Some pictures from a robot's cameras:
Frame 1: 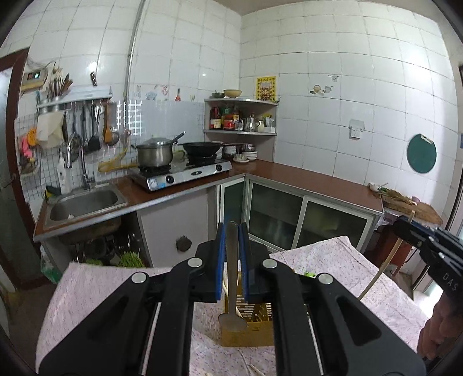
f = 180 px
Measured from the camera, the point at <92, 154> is 964 millimeters away.
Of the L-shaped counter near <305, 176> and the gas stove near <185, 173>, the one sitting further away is the L-shaped counter.
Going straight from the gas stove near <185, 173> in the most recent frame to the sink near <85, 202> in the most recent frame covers 672 millimeters.
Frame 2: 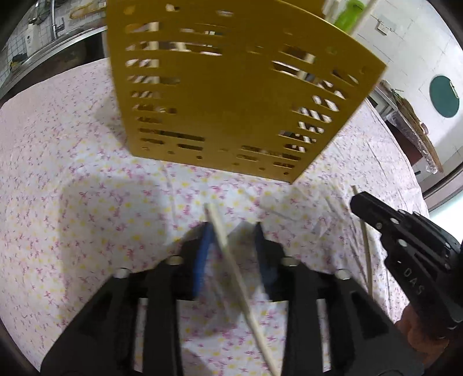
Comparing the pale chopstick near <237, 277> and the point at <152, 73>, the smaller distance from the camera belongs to the point at <152, 73>.
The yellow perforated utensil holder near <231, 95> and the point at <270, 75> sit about 22 millimeters from each other.
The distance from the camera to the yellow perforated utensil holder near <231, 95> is 80 millimeters.
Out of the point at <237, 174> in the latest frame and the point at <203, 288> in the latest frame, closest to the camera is the point at <203, 288> in the latest frame.
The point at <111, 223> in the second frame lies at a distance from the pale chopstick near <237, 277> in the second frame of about 96 millimeters.
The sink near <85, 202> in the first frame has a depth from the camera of 792 millimeters.
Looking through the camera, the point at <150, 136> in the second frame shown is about 109 millimeters away.
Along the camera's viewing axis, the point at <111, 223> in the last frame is 104 millimeters out.
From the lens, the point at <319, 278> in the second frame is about 70 millimeters away.
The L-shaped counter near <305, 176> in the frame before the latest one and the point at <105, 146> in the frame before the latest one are 1613 millimeters apart.
